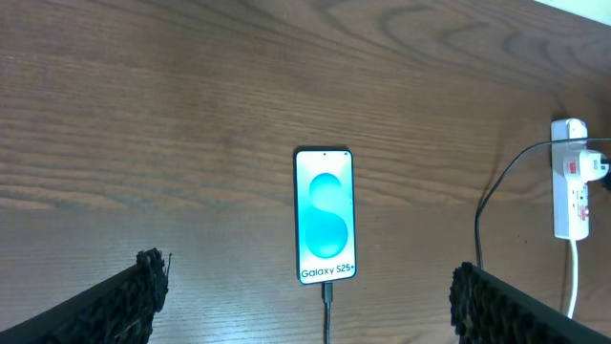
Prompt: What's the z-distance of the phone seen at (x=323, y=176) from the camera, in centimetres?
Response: That's 37.2 centimetres.

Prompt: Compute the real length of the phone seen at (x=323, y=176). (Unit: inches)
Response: Around 6.2 inches long.

